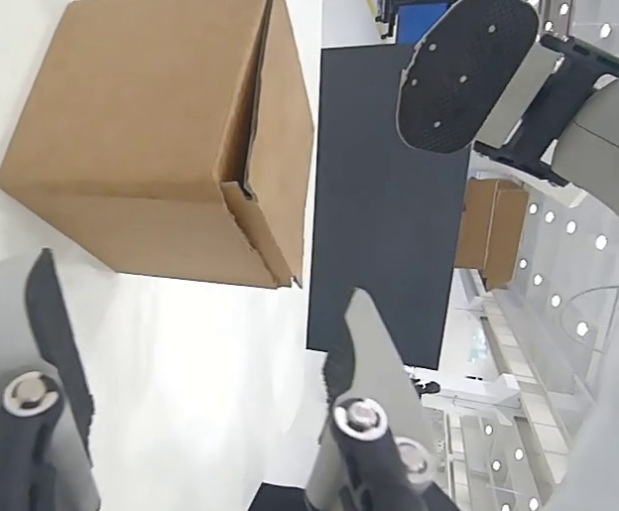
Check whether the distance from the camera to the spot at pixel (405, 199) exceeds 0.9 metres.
Yep.
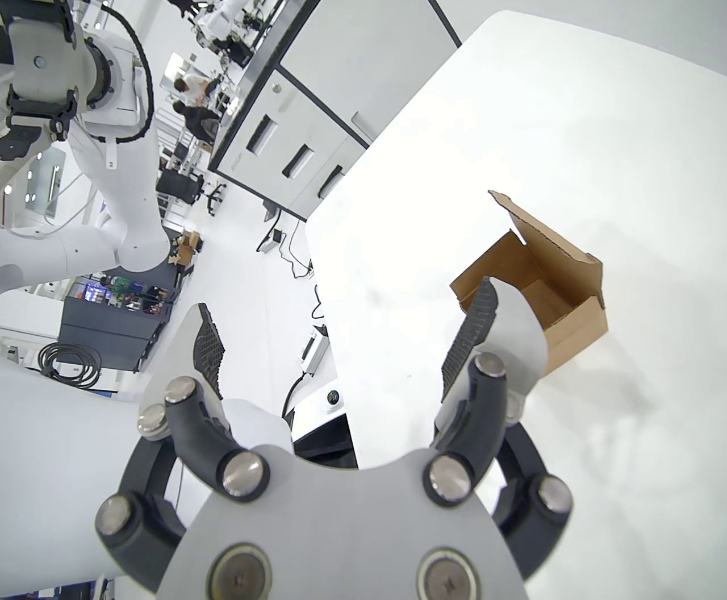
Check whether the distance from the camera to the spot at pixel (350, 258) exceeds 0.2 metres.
Yep.
